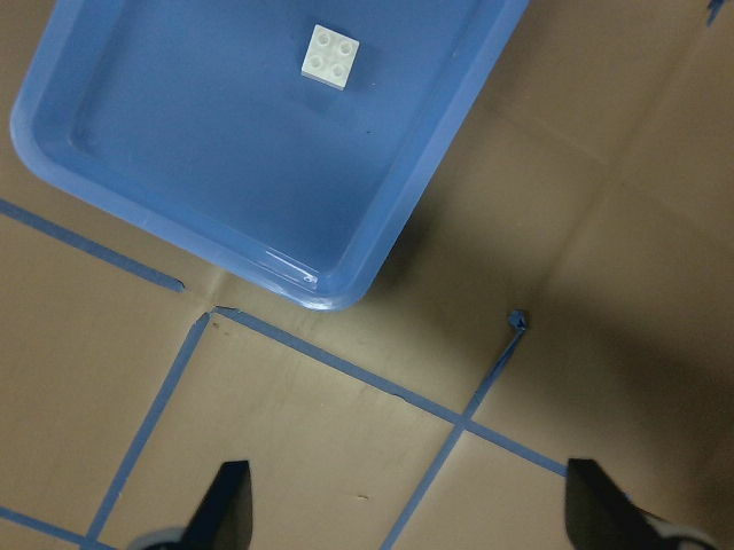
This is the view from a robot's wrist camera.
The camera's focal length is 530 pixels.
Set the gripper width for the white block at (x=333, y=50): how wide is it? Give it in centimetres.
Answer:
About 3.2 cm.
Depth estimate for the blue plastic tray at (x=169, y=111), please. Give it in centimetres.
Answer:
About 38.6 cm.
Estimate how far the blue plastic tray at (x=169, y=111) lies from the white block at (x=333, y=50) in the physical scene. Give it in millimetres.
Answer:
About 127 mm.
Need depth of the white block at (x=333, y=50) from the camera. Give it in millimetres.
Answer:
About 373 mm.
